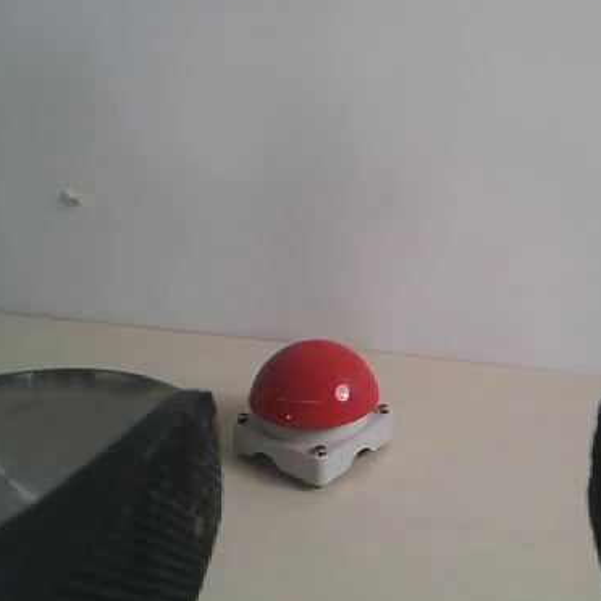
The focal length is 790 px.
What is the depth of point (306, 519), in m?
0.490
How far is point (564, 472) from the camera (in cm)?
54.8
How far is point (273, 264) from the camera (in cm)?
72.5
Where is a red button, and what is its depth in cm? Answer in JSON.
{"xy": [317, 383], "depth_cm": 52.7}
